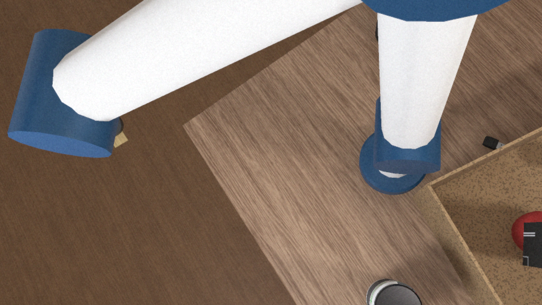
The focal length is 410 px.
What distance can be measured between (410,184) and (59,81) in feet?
1.759

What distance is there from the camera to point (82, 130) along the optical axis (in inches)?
13.63

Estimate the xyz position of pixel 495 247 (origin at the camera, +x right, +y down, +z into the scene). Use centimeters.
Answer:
(36.0, 15.2, 65.9)

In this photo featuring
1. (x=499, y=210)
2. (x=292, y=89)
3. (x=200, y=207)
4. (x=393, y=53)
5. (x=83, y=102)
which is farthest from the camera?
(x=200, y=207)

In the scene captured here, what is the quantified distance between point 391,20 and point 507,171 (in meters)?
0.537

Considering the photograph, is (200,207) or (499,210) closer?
(499,210)

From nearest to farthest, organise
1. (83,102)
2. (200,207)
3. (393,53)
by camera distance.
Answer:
(393,53) → (83,102) → (200,207)

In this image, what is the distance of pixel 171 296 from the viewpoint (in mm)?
1590

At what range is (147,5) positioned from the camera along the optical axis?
27.5 cm

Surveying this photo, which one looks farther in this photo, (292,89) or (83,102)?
(292,89)

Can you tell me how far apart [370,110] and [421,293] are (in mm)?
323

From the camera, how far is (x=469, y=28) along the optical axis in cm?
27.5

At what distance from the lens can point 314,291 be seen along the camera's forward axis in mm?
688

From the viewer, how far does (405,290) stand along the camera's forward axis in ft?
1.768

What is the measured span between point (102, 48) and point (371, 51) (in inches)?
23.09

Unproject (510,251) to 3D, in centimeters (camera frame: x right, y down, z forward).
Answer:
(38.2, 15.8, 65.3)

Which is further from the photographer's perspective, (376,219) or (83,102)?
(376,219)

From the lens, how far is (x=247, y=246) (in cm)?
159.3

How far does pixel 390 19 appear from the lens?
0.876 ft

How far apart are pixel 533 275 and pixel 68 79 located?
2.287 feet

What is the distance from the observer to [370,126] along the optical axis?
0.745m

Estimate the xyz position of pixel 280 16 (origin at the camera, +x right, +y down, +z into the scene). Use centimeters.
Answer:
(0.5, -7.7, 23.3)

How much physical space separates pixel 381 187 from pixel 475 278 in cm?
18.9
